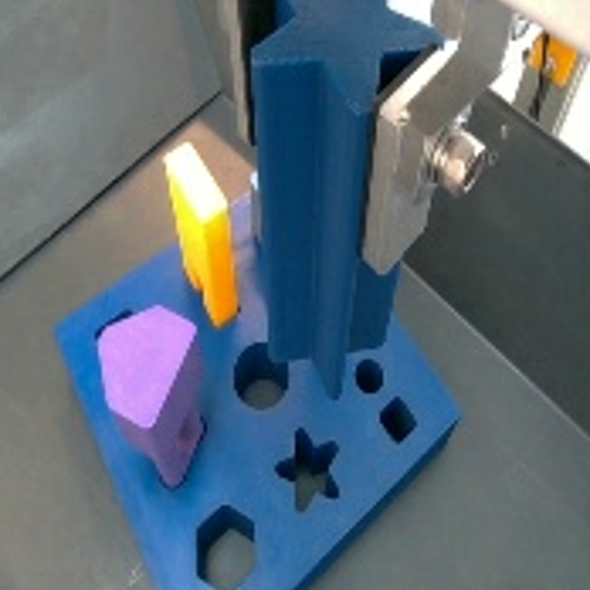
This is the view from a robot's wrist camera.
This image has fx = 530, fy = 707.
(1) Compute the depth of the point at x=93, y=150 in camera coordinates. Reply in plain English.
Solution: Roughly 53.4 cm.
(2) The point at x=523, y=272 is how far from the camera? Reply in plain English.
Solution: Approximately 42.5 cm.
(3) How far back from the lens is the point at x=8, y=513? Reply in plain English.
Solution: The point at x=8, y=513 sits about 41.1 cm away.
(4) the depth at the point at x=557, y=418? Reply in plain English.
Solution: It's roughly 44.9 cm from the lens.
(5) How far is the point at x=442, y=551 from where the picture was taken? Reply in plain English.
Solution: Estimated at 40.5 cm.
(6) What's the depth of the point at x=479, y=333 in this frame? Reply in plain English.
Solution: 48.1 cm.
(7) depth of the point at x=15, y=62
Reply in plain English.
Solution: Approximately 49.3 cm.
